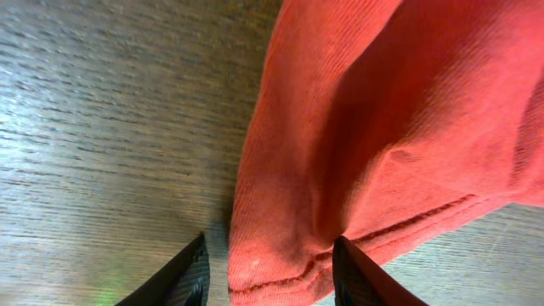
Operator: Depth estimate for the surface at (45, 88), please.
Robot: ~0.062 m.
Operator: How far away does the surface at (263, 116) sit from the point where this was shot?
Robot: ~0.070 m.
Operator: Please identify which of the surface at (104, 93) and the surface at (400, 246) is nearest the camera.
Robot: The surface at (104, 93).
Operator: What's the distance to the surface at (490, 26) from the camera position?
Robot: ~0.056 m.
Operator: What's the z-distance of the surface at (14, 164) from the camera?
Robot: ~0.072 m.
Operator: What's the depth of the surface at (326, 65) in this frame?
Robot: ~0.063 m.
